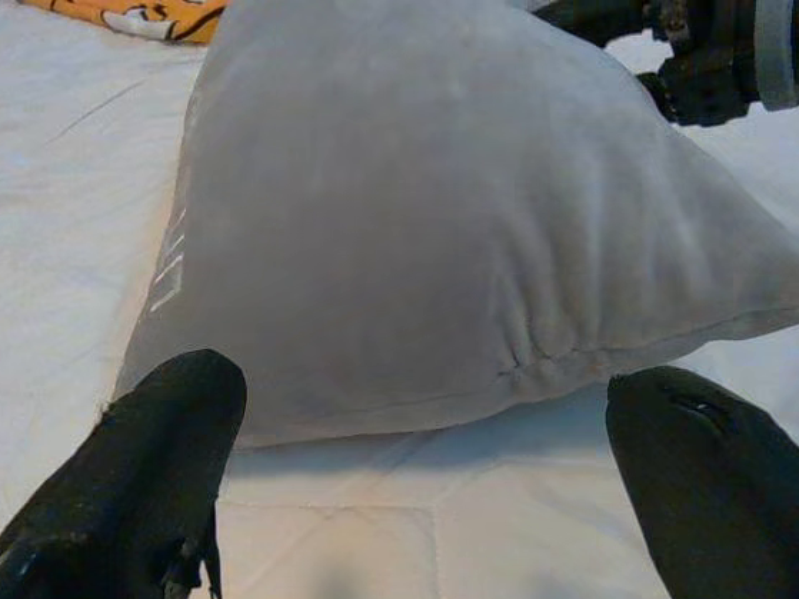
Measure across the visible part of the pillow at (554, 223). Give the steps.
Physical size: about 22.3 cm
Edges: (170, 223), (779, 223)
Size in pixels = 779 - 170 = 609 px
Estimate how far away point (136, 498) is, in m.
0.064
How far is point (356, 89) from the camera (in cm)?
20.7
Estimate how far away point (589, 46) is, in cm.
21.3
